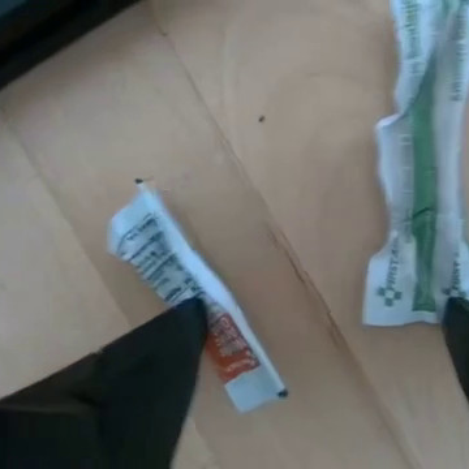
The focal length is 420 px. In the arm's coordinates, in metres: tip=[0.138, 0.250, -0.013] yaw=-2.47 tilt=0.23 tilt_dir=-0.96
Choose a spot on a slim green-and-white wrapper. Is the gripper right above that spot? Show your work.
Slim green-and-white wrapper: at (422, 267)
Spot straight below the gripper: (316, 299)
Error right in the image ≈ 0.029 m
Error up in the image ≈ 0.010 m
Image right, in the arm's axes = (cos(yaw), sin(yaw)) = (cos(-2.47), sin(-2.47)) = (-0.783, -0.622)
Image up, in the arm's axes = (-sin(yaw), cos(yaw)) = (0.622, -0.783)
Move = error right × image right + error up × image up = 0.029 × (-0.783, -0.622) + 0.010 × (0.622, -0.783) = (-0.016, -0.026) m
Goal = tip + move = (0.138, 0.250) + (-0.016, -0.026) = (0.122, 0.224) m
Distance to move = √((-0.016)² + (-0.026)²) = 0.031 m
Lined up (within 0.02 m)? 0.031 ≥ 0.02, so no
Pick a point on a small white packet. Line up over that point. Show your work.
Small white packet: at (146, 241)
Spot straight below the gripper: (316, 299)
Error right in the image ≈ -0.046 m
Error up in the image ≈ 0.018 m
Image right, in the arm's axes = (cos(yaw), sin(yaw)) = (cos(-2.47), sin(-2.47)) = (-0.783, -0.622)
Image up, in the arm's axes = (-sin(yaw), cos(yaw)) = (0.622, -0.783)
Move = error right × image right + error up × image up = -0.046 × (-0.783, -0.622) + 0.018 × (0.622, -0.783) = (0.047, 0.015) m
Goal = tip + move = (0.138, 0.250) + (0.047, 0.015) = (0.185, 0.265) m
Distance to move = √(0.047² + 0.015²) = 0.049 m
Lined up to begin with (within 0.02 m)? 0.049 ≥ 0.02, so no
